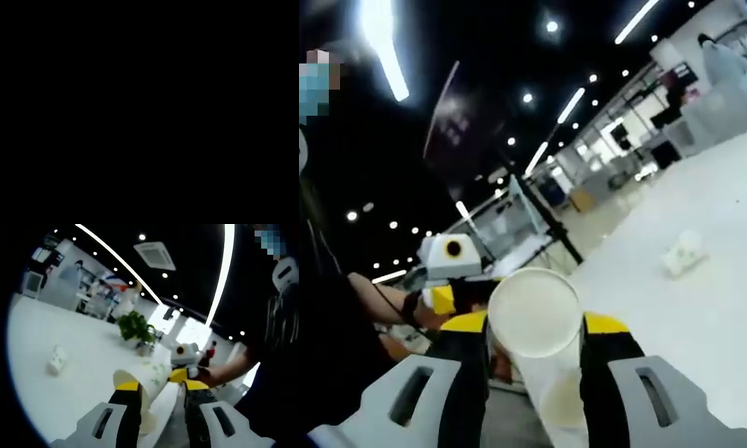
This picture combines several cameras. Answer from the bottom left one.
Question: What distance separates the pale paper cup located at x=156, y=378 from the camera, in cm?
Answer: 12.6 centimetres

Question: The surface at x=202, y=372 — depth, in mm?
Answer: 256 millimetres

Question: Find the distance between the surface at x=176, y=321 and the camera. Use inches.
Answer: 211.8 inches

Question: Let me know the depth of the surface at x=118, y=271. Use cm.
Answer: 416.4 centimetres

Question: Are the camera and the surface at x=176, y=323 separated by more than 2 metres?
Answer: yes

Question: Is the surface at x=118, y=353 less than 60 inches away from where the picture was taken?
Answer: yes

